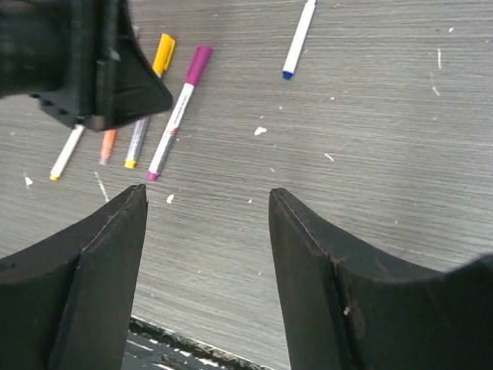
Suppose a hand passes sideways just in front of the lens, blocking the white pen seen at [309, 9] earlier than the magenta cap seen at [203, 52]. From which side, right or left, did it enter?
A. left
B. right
B
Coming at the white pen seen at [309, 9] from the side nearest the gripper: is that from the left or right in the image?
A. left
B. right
A
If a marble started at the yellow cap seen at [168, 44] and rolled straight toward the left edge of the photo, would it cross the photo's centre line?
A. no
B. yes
A
